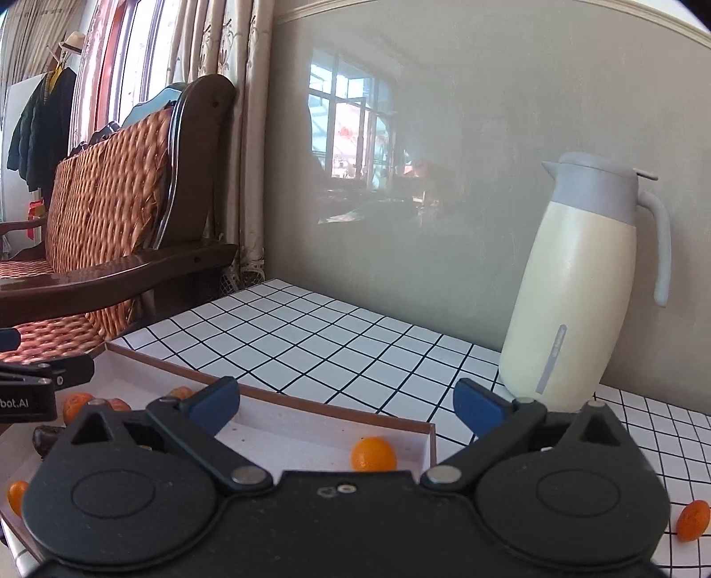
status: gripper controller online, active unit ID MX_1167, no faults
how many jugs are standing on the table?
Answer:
There is one jug on the table.
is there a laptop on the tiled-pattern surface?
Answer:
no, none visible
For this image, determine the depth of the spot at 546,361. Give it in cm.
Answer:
29.4
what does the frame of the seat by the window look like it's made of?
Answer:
dark polished wood
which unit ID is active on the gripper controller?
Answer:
The active unit ID is MX_1167.
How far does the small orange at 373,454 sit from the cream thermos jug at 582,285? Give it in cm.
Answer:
24.5
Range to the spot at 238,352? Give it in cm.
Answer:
39.0
